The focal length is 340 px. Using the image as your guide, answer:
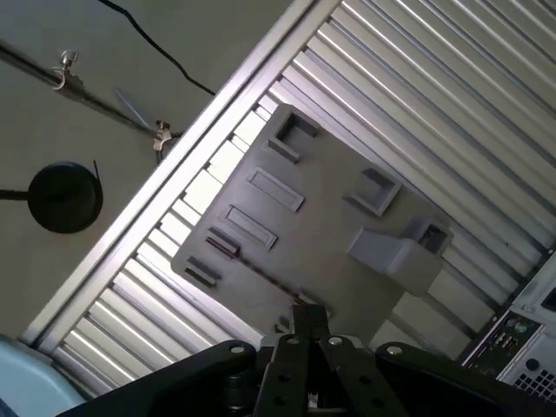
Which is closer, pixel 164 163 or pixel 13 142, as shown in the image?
pixel 164 163

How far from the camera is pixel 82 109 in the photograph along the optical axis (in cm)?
113.4

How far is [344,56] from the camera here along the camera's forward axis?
0.356 m

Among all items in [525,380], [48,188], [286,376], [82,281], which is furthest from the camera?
[48,188]

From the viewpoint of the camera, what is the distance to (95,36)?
3.722ft

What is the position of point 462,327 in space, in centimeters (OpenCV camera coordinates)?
(19.7, 12.3, 36.4)

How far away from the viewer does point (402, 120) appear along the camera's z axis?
1.174ft

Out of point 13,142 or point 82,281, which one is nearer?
point 82,281

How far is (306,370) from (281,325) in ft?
0.839

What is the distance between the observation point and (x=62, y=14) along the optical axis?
44.56 inches

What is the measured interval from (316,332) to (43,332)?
0.347m

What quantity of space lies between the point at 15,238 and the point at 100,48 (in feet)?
2.309

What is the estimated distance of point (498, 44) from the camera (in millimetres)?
357

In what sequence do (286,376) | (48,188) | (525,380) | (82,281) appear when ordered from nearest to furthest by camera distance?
(286,376) → (525,380) → (82,281) → (48,188)

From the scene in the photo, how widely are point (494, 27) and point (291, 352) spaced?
1.341 feet

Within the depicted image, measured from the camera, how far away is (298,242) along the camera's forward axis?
0.349 metres

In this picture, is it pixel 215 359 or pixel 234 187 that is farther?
pixel 234 187

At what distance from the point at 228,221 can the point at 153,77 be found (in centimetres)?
99.1

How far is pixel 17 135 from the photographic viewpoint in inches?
44.52

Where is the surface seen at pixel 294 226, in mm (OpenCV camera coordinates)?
(17, 14, 348)

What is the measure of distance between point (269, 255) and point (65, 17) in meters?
1.259

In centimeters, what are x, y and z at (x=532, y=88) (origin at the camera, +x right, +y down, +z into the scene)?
(26.9, -13.1, 35.8)

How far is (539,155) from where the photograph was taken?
36.1cm
